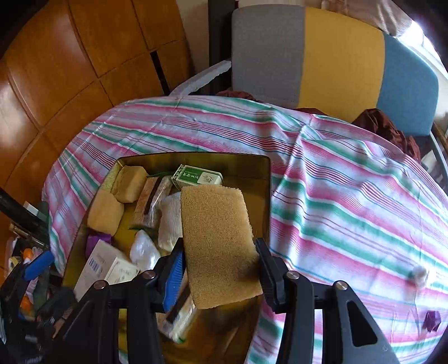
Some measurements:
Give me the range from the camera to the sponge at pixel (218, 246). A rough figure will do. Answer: 4 in
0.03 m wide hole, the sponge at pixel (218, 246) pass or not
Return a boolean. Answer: false
